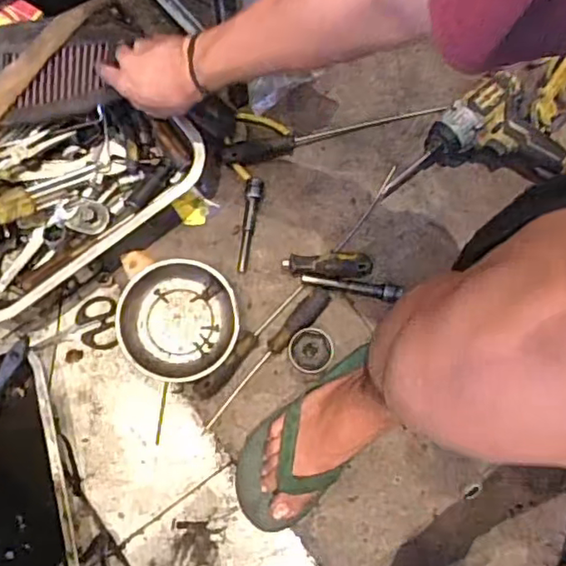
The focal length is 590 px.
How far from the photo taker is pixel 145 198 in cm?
74.2

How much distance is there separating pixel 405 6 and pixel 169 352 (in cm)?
47.3

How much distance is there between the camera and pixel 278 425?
0.688 m

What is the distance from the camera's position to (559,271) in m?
0.266

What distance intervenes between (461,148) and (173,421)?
0.504 meters

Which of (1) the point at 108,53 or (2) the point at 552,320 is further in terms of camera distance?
(1) the point at 108,53

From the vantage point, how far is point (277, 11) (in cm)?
48.9

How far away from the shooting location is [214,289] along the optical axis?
73.7 centimetres

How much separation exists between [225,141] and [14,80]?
0.254 m

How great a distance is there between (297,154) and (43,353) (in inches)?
16.48

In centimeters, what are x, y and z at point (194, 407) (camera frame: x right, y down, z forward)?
(-11.1, 15.6, 74.3)

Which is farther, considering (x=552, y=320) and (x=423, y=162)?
(x=423, y=162)

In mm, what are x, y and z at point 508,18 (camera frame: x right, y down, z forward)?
(127, -149, 334)

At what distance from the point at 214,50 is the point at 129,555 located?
1.904ft

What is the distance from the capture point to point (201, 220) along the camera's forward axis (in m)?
0.775

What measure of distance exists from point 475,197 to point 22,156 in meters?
0.574

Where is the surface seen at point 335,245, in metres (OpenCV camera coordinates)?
(0.068, -0.049, 0.772)

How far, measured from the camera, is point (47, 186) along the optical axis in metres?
0.730

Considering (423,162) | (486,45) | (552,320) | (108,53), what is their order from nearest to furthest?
1. (552,320)
2. (486,45)
3. (108,53)
4. (423,162)

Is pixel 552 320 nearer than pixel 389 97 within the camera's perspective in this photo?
Yes

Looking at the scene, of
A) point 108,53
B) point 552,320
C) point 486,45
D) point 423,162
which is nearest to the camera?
point 552,320

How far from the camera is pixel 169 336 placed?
730mm

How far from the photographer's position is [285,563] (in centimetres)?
71.2
